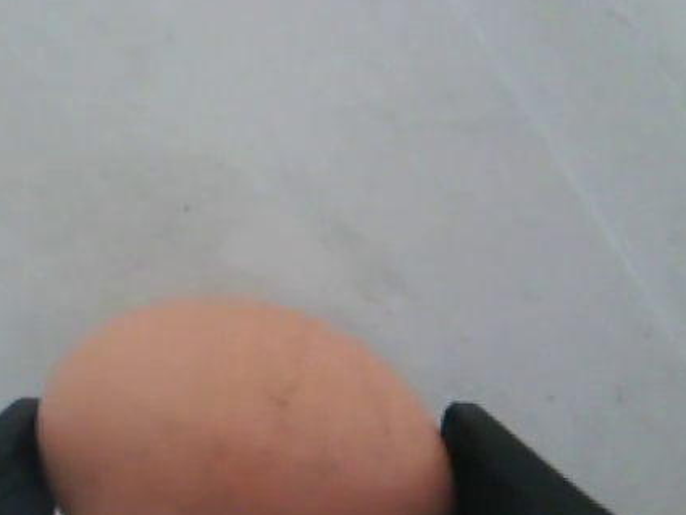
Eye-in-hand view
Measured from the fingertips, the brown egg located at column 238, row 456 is 0.027 m away.
